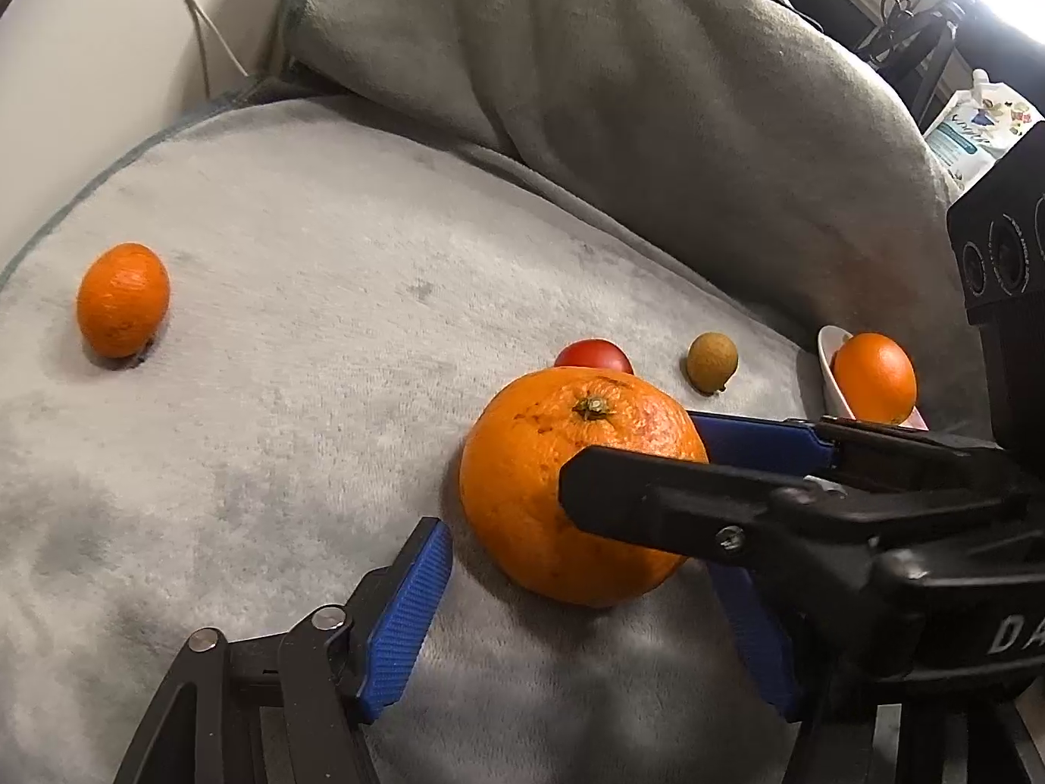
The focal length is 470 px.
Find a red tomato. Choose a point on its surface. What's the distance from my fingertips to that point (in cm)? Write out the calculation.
Where the fingertips would meet: pixel (581, 524), depth ≈ 13.1 cm
Red tomato: pixel (589, 352), depth ≈ 17.4 cm
Forward = object depth - fingertip depth = 17.4 - 13.1 = 4.3 cm
Right of the fingertips ≈ 0.3 cm
Down from the fingertips ≈ -5.4 cm
Straight-line distance = sqrt(forward^2 + right^2 + down^2) = sqrt(4.3^2 + 0.3^2 + (-5.4)^2) = 6.9 cm
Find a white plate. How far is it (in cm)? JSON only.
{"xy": [833, 338], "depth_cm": 32.2}
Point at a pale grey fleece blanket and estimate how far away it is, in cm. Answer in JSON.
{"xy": [365, 280], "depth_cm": 16.5}
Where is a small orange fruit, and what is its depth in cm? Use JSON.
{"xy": [875, 375], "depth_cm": 27.0}
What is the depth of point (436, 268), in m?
0.188
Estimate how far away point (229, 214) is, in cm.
14.3
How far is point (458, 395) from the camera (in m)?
0.159
